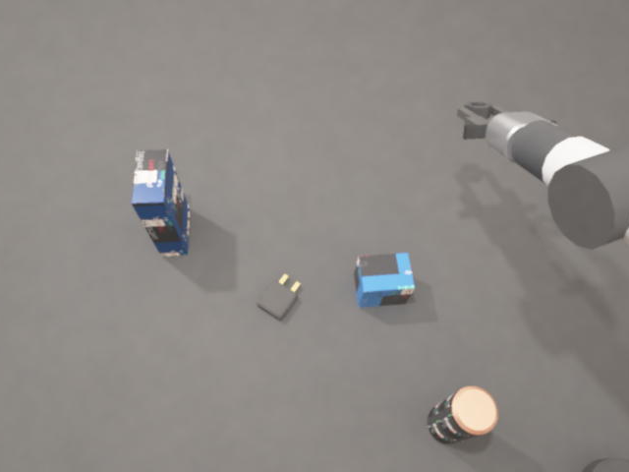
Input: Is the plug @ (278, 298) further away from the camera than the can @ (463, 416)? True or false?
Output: true
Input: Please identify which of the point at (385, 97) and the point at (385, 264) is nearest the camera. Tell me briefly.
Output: The point at (385, 264), I think.
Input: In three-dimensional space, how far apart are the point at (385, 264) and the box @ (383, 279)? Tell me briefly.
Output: My estimate is 2.5 centimetres.
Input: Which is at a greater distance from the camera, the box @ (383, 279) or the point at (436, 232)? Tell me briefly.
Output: It's the point at (436, 232).
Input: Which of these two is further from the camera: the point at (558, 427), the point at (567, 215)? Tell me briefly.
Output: The point at (558, 427), by depth.
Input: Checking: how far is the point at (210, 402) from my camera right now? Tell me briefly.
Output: 69.3 centimetres from the camera.
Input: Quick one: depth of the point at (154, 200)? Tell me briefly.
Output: I'd estimate 65.1 centimetres.
